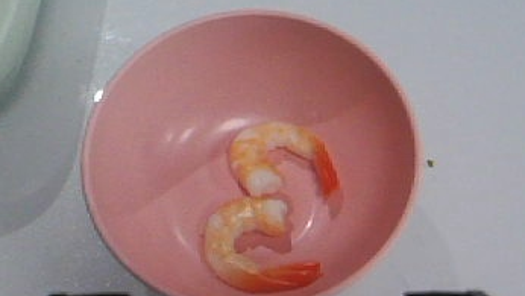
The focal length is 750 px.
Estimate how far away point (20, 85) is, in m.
0.39
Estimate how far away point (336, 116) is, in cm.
33.6
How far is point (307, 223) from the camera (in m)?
0.33
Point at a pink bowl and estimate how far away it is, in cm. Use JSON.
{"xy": [226, 73], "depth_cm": 34.0}
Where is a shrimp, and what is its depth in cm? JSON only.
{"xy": [246, 214], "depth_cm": 32.9}
